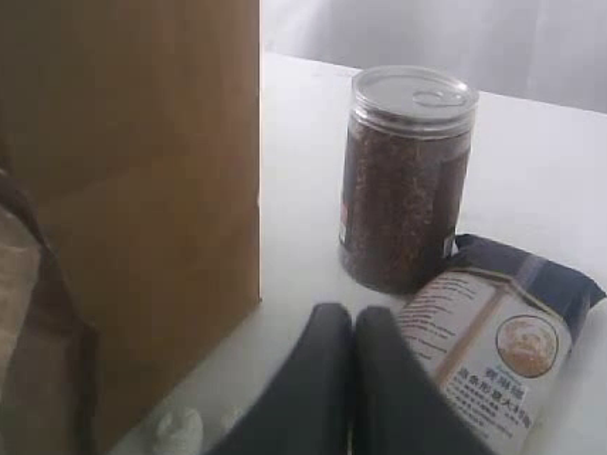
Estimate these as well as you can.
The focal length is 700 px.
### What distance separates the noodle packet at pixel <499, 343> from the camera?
13.8 inches

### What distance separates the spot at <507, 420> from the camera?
12.7 inches

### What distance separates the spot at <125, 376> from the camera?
12.7 inches

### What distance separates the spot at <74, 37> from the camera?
9.0 inches

